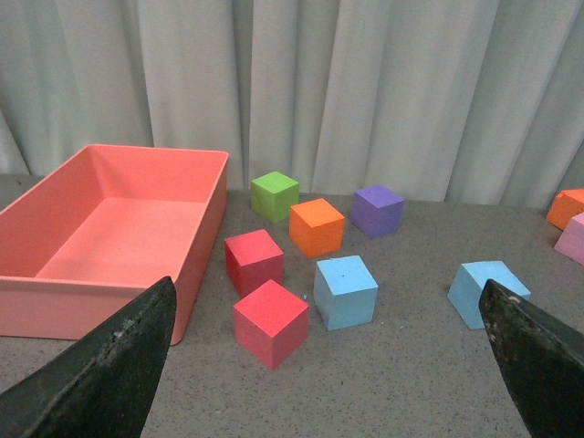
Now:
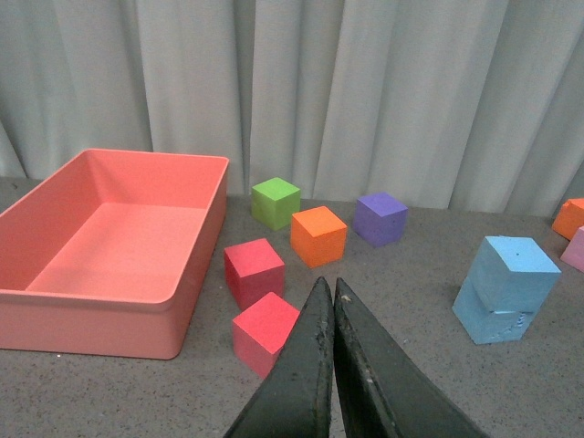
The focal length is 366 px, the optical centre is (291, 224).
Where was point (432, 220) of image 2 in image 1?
[428, 212]
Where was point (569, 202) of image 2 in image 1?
[563, 193]
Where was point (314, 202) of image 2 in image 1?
[312, 195]
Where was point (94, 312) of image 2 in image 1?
[100, 298]
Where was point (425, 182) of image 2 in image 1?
[421, 175]
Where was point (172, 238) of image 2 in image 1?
[173, 231]
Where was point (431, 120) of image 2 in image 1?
[426, 114]
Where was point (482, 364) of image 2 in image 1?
[476, 348]
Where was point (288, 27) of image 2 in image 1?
[286, 24]
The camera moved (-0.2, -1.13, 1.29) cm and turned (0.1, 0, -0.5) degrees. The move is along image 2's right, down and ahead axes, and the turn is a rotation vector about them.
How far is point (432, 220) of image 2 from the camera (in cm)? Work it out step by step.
Same point in image 1: (428, 212)
Lens distortion: small
Without the rotation = (428, 212) rotated by (-0.1, 0, 0.5) degrees = (428, 214)
Parallax in y = 214 - 220 = -6 px, too small to triangulate
Depth by eye ≈ 67.8 cm
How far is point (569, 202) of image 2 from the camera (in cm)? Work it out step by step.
Same point in image 1: (563, 193)
Lens distortion: small
Without the rotation = (563, 193) rotated by (-0.1, 0, 0.5) degrees = (563, 196)
Parallax in x = 563 - 569 = -6 px, too small to triangulate
Depth by eye ≈ 63.6 cm
